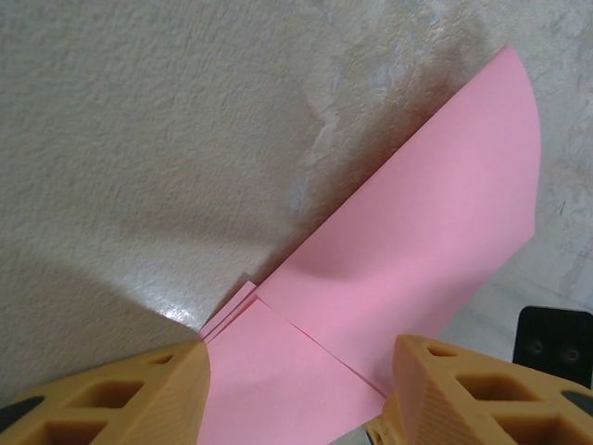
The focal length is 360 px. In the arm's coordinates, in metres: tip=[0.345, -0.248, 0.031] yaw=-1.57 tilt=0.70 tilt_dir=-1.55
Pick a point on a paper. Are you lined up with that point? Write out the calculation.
Paper: pixel (417, 232)
Going straight down, the gripper lands at: (268, 327)
Error right in the picture ~ 0.061 m
Error up in the picture ~ 0.012 m
Picture right, in the arm's axes = (cos(yaw), sin(yaw)) = (cos(-1.57), sin(-1.57)) = (0.001, -1.000)
Picture up, in the arm's axes = (-sin(yaw), cos(yaw)) = (1.000, 0.001)
Move = error right * picture right + error up * picture up = 0.061 * (0.001, -1.000) + 0.012 * (1.000, 0.001) = (0.012, -0.061) m
Target = tip + move = (0.345, -0.248) + (0.012, -0.061) = (0.357, -0.309) m
Length of the move = sqrt(0.012**2 + (-0.061)**2) = 0.062 m
Lined up (within 0.02 m)? 0.062 >= 0.02, so no
